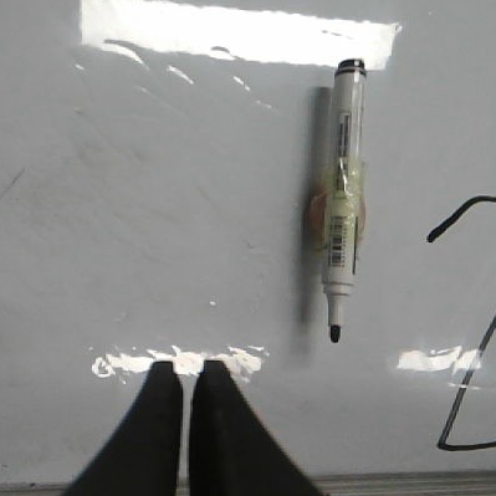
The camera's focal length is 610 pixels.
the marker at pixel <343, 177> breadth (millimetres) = 17
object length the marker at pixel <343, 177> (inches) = 5.3
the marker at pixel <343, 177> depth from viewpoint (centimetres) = 28.9
